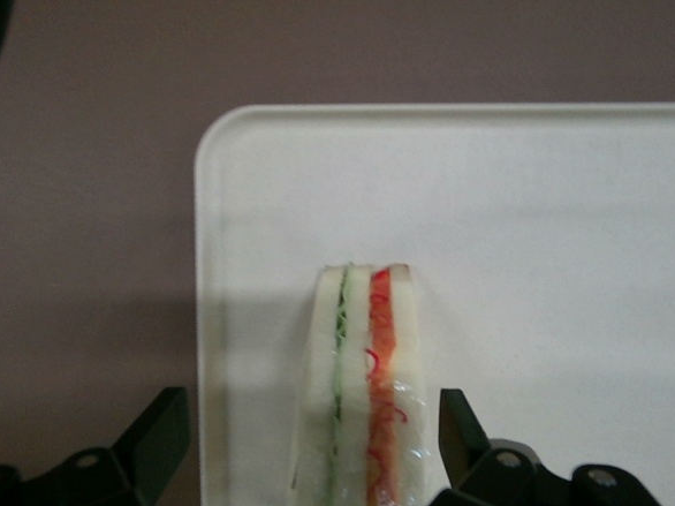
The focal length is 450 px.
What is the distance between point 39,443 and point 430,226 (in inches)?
9.98

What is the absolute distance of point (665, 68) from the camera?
241 millimetres

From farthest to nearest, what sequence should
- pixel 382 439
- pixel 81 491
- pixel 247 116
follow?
1. pixel 247 116
2. pixel 382 439
3. pixel 81 491

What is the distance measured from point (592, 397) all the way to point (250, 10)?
0.289 m

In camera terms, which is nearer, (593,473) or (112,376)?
(593,473)

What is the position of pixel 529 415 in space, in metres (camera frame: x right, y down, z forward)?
(0.108, 0.092, 0.247)

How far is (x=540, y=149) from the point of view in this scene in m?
0.244

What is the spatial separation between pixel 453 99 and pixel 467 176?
0.044 m

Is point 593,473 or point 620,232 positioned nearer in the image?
point 593,473

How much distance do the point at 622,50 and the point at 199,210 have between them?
24.9 cm

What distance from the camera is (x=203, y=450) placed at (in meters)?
0.246

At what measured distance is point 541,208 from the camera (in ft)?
0.804

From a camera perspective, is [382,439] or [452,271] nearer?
[382,439]

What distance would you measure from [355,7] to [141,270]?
190 mm

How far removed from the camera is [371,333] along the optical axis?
0.210 meters

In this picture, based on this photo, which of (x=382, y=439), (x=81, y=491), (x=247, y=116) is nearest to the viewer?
(x=81, y=491)

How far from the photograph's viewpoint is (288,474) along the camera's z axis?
0.251 m

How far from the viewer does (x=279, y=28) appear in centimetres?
24.9

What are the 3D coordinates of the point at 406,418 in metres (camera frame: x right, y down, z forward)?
(0.029, 0.069, 0.185)

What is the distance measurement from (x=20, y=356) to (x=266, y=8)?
0.790 feet

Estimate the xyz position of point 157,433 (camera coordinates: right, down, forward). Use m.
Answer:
(-0.051, 0.051, 0.126)

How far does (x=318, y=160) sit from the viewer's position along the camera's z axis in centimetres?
24.8

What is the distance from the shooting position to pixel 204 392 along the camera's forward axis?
0.805 ft
